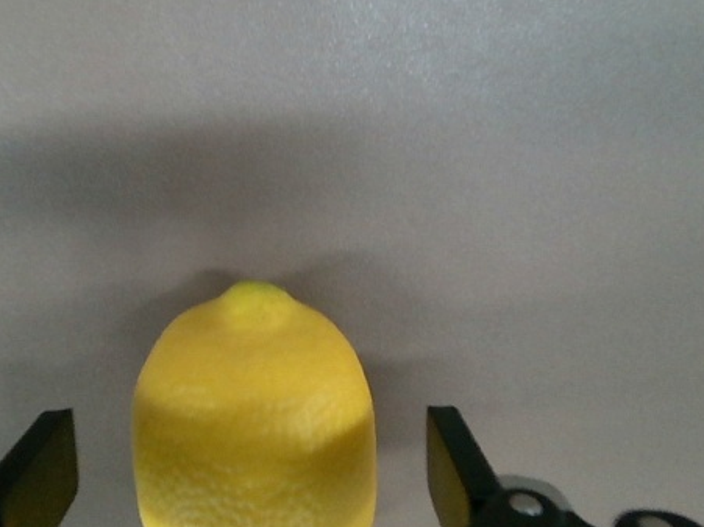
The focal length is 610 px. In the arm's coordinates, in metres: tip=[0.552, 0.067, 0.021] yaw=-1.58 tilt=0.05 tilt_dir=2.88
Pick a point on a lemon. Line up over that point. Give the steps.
Lemon: pixel (253, 415)
Going straight down, the gripper lands at: (251, 420)
Gap right in the image: about 0.003 m
Gap up in the image: about 0.017 m
Image right, in the arm's axes = (cos(yaw), sin(yaw)) = (cos(-1.58), sin(-1.58)) = (-0.009, -1.000)
Image up, in the arm's axes = (-sin(yaw), cos(yaw)) = (1.000, -0.009)
Move = gap right * image right + gap up * image up = 0.003 * (-0.009, -1.000) + 0.017 * (1.000, -0.009) = (0.017, -0.003) m
Goal = tip + move = (0.552, 0.067) + (0.017, -0.003) = (0.569, 0.064) m
Distance to move = sqrt(0.017^2 + (-0.003)^2) = 0.017 m
Lined up before the move (within 0.02 m)? 0.017 < 0.02, so yes
